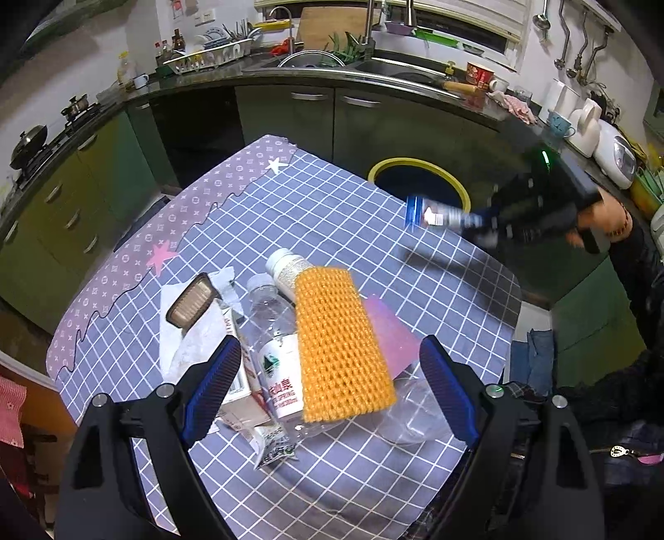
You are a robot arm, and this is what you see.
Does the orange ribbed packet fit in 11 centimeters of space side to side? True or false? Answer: True
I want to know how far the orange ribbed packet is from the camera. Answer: 16.9 centimeters
